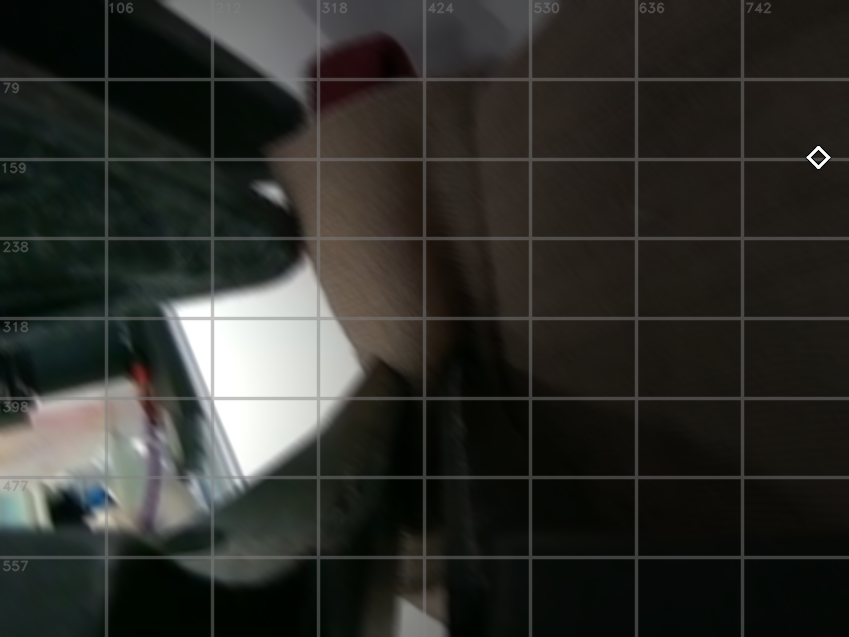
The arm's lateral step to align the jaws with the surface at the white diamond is 1.5 in right.
